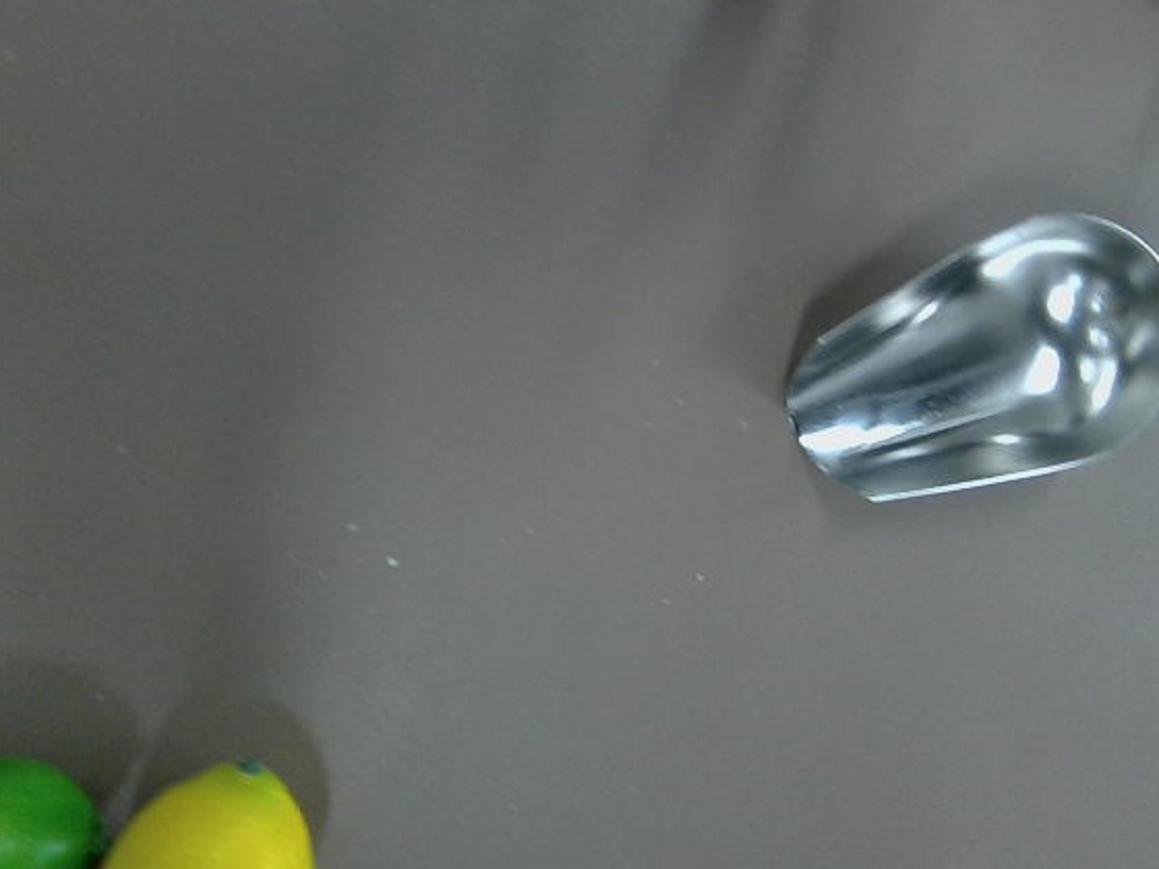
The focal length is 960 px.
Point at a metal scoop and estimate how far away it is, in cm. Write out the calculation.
Location: (1013, 363)
Opposite edges: (998, 235), (1106, 451)
Apparent span = sqrt((1106 - 998)^2 + (451 - 235)^2) = 241 px
Physical span: about 9.6 cm
Depth = focal length * physical span / apparent span = 960 * 9.6 / 241 = 38.2 cm
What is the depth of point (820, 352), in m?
0.369
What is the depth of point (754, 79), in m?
0.374
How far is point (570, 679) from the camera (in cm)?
36.7
